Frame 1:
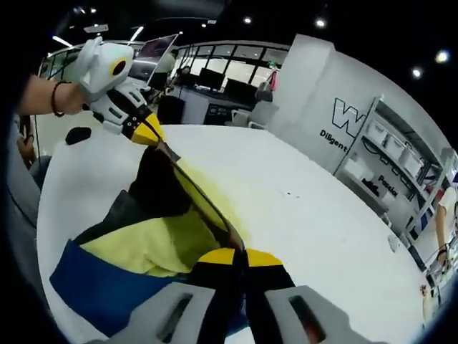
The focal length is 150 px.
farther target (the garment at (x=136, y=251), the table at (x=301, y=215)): the table
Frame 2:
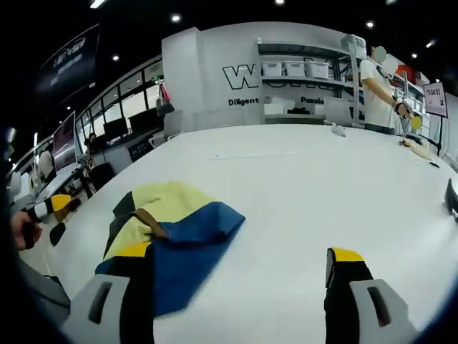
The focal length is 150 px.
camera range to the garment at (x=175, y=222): 23 cm
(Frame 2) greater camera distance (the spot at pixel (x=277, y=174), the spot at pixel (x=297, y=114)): the spot at pixel (x=297, y=114)
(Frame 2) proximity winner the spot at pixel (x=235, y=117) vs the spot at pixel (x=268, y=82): the spot at pixel (x=235, y=117)
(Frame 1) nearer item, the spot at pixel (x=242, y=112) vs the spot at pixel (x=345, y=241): the spot at pixel (x=345, y=241)
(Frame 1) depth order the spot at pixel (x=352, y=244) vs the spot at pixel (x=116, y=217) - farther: the spot at pixel (x=352, y=244)
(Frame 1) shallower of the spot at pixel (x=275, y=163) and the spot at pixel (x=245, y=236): the spot at pixel (x=245, y=236)
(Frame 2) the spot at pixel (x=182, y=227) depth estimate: 21 cm
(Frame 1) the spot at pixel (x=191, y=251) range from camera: 17 cm
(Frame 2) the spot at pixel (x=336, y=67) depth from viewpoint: 172 cm
